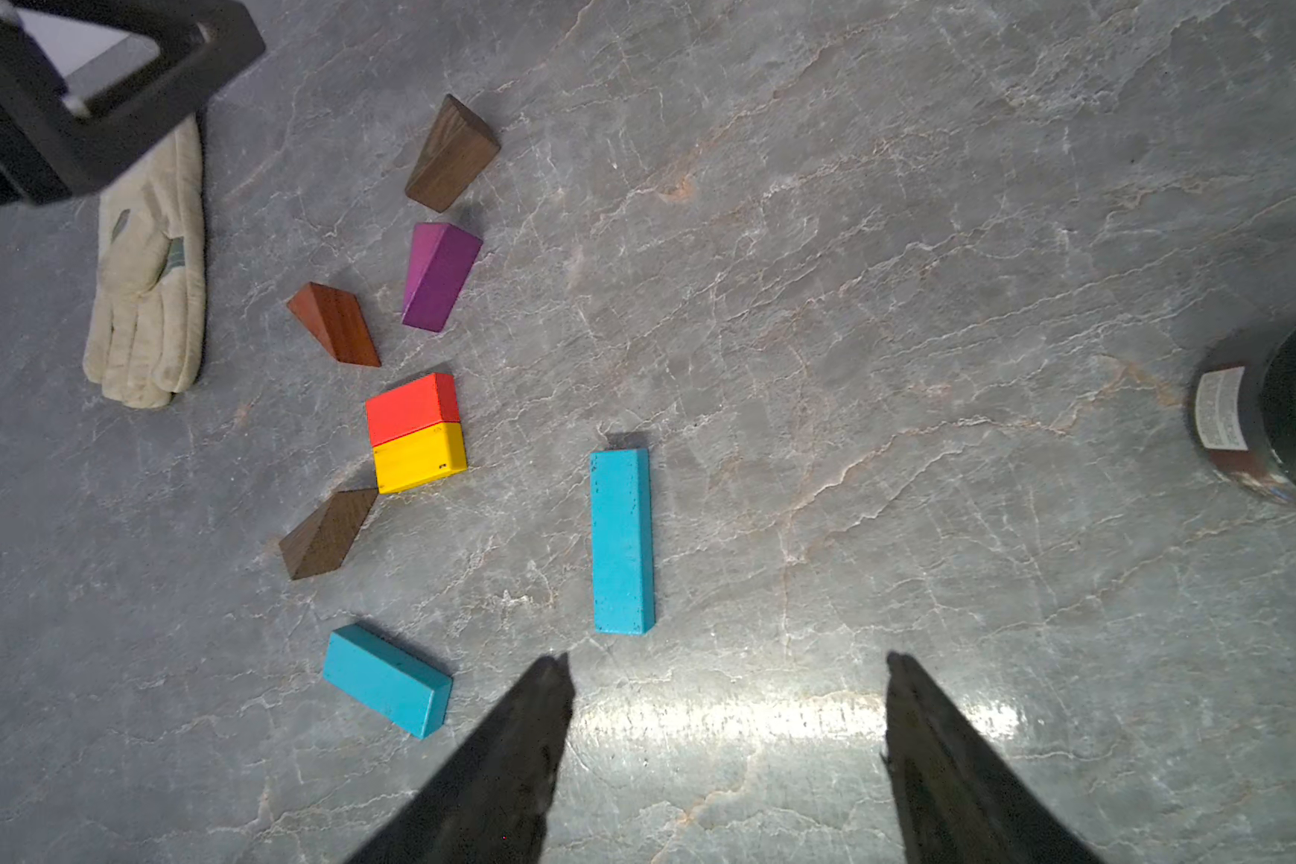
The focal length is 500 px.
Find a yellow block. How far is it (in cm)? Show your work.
Pixel: (424, 456)
Endpoints: (376, 471), (463, 443)
Apparent size = √((463 − 376)² + (471 − 443)²) = 91 px
Physical size ≈ 6.0 cm
Depth = focal length × physical size / apparent size = 500 × 6.0 / 91 = 33.0 cm
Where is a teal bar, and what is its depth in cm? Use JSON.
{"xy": [369, 669], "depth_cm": 31.2}
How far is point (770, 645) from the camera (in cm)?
25.5
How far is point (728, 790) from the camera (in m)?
0.26
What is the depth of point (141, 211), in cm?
40.5
